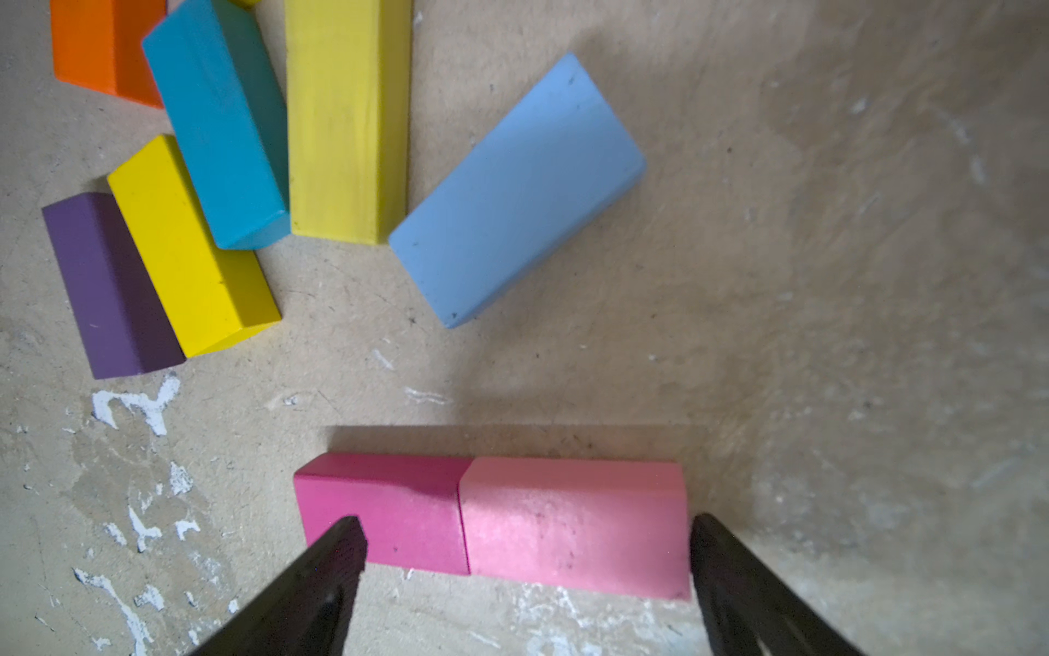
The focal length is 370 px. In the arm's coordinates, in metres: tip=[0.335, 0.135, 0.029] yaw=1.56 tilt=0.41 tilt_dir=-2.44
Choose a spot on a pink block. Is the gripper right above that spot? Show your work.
Pink block: pixel (573, 528)
Spot straight below the gripper: (528, 525)
Offset right in the picture ≈ 0.012 m
Offset up in the picture ≈ 0.001 m
Picture right, in the arm's axes = (cos(yaw), sin(yaw)) = (cos(1.56), sin(1.56)) = (0.011, 1.000)
Picture up, in the arm's axes = (-sin(yaw), cos(yaw)) = (-1.000, 0.011)
Move = offset right · picture right + offset up · picture up = 0.012 · (0.011, 1.000) + 0.001 · (-1.000, 0.011) = (-0.001, 0.012) m
Goal = tip + move = (0.335, 0.135) + (-0.001, 0.012) = (0.334, 0.147) m
Distance to move = √((-0.001)² + 0.012²) = 0.012 m
Lined up (within 0.02 m)? 0.012 < 0.02, so yes
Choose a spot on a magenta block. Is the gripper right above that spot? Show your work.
Magenta block: pixel (385, 512)
Spot straight below the gripper: (528, 525)
Offset right in the picture ≈ -0.045 m
Offset up in the picture ≈ -0.005 m (measured in the arm's xy plane; from this camera angle, the point appears above the landing spot)
Picture right, in the arm's axes = (cos(yaw), sin(yaw)) = (cos(1.56), sin(1.56)) = (0.011, 1.000)
Picture up, in the arm's axes = (-sin(yaw), cos(yaw)) = (-1.000, 0.011)
Move = offset right · picture right + offset up · picture up = -0.045 · (0.011, 1.000) + (-0.005) · (-1.000, 0.011) = (0.005, -0.045) m
Goal = tip + move = (0.335, 0.135) + (0.005, -0.045) = (0.340, 0.090) m
Distance to move = √(0.005² + (-0.045)²) = 0.045 m
Lined up (within 0.02 m)? 0.045 ≥ 0.02, so no
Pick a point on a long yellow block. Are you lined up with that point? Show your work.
Long yellow block: pixel (347, 113)
Spot straight below the gripper: (528, 525)
Offset right in the picture ≈ -0.050 m
Offset up in the picture ≈ 0.100 m
Picture right, in the arm's axes = (cos(yaw), sin(yaw)) = (cos(1.56), sin(1.56)) = (0.011, 1.000)
Picture up, in the arm's axes = (-sin(yaw), cos(yaw)) = (-1.000, 0.011)
Move = offset right · picture right + offset up · picture up = -0.050 · (0.011, 1.000) + 0.100 · (-1.000, 0.011) = (-0.101, -0.049) m
Goal = tip + move = (0.335, 0.135) + (-0.101, -0.049) = (0.234, 0.086) m
Distance to move = √((-0.101)² + (-0.049)²) = 0.112 m
Lined up (within 0.02 m)? 0.112 ≥ 0.02, so no
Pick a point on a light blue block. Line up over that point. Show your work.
Light blue block: pixel (516, 194)
Spot straight below the gripper: (528, 525)
Offset right in the picture ≈ -0.004 m
Offset up in the picture ≈ 0.080 m
Picture right, in the arm's axes = (cos(yaw), sin(yaw)) = (cos(1.56), sin(1.56)) = (0.011, 1.000)
Picture up, in the arm's axes = (-sin(yaw), cos(yaw)) = (-1.000, 0.011)
Move = offset right · picture right + offset up · picture up = -0.004 · (0.011, 1.000) + 0.080 · (-1.000, 0.011) = (-0.080, -0.003) m
Goal = tip + move = (0.335, 0.135) + (-0.080, -0.003) = (0.255, 0.132) m
Distance to move = √((-0.080)² + (-0.003)²) = 0.080 m
Lined up to begin with (within 0.02 m)? 0.080 ≥ 0.02, so no
